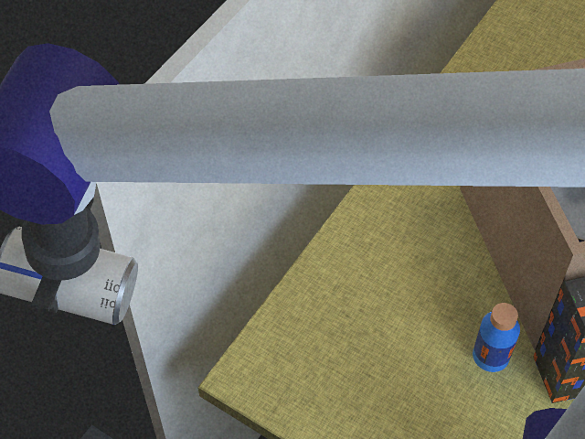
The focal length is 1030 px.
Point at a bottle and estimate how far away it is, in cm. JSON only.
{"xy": [496, 337], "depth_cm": 120.1}
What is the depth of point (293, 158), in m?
0.66
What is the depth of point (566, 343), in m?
1.15
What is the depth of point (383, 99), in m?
0.63
